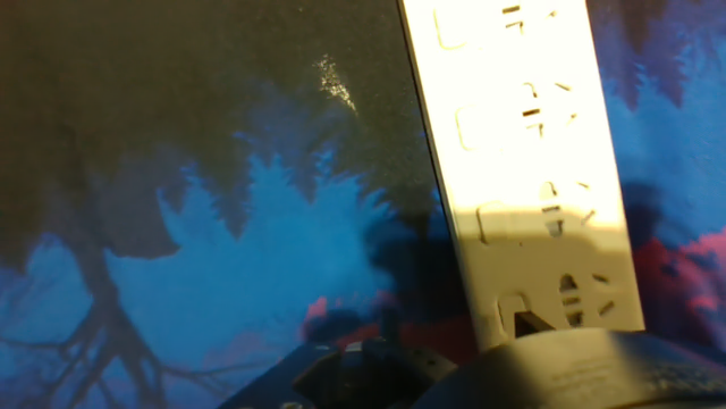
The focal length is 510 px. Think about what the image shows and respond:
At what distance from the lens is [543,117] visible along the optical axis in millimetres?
214

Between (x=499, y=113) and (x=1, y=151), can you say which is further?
(x=1, y=151)

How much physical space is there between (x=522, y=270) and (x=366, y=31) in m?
0.128

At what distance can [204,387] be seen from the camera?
258 mm

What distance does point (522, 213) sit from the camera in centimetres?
22.0

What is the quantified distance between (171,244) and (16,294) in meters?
0.081

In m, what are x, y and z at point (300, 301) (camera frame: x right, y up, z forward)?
(-0.035, -0.047, 0.253)

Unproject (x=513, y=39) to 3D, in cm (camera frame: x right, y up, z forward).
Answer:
(5.8, 6.8, 21.1)

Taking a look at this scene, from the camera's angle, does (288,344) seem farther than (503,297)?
Yes

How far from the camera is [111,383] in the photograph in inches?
10.14

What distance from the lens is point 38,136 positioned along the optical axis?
0.241 metres

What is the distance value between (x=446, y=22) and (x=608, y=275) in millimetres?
128

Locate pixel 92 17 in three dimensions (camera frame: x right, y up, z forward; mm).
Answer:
(-127, 86, 235)

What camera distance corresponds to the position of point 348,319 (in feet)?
0.833

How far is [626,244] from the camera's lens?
0.221m

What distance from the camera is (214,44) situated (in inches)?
9.33

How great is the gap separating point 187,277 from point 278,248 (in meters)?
0.047

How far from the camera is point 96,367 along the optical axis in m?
0.256

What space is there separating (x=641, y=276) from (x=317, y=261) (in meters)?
0.158

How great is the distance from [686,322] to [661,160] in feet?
0.267

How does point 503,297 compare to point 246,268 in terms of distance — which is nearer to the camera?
point 503,297
